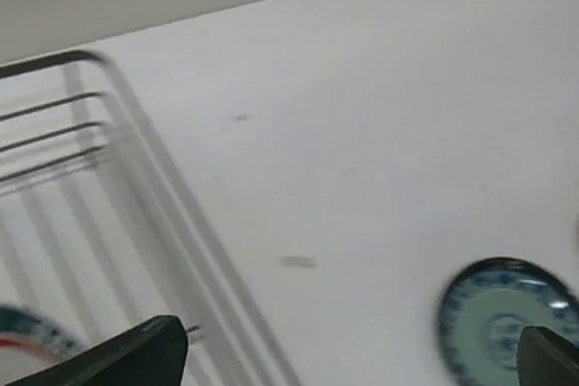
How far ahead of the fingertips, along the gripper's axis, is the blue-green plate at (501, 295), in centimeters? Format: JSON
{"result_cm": 25.8}
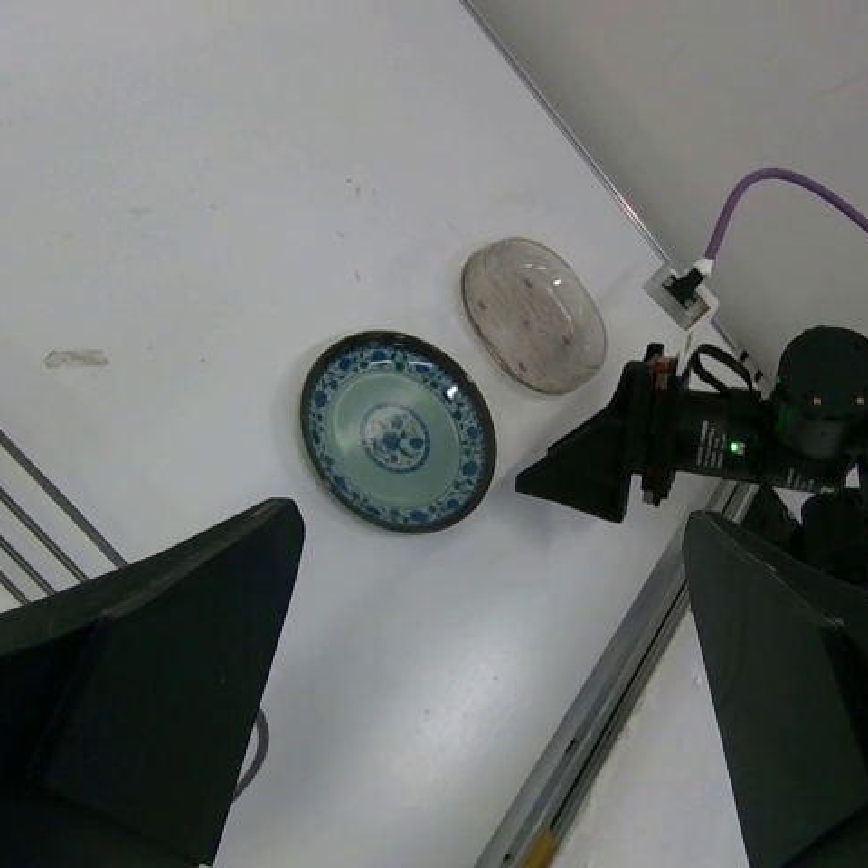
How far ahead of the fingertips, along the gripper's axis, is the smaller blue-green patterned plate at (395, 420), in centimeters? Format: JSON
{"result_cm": 25.4}
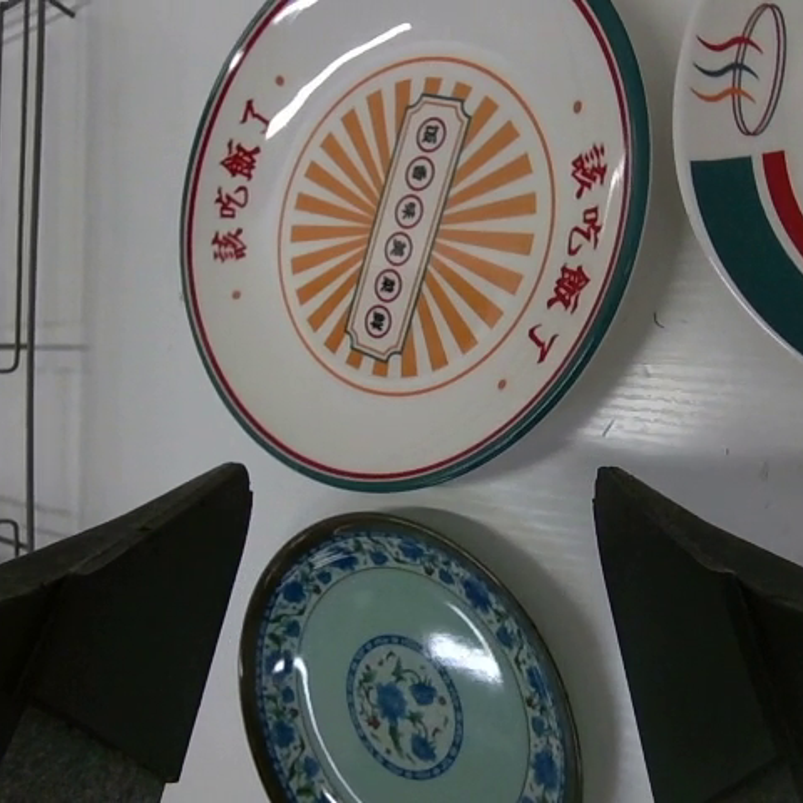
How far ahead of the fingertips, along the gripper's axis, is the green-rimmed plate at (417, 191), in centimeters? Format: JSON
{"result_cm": 13.5}
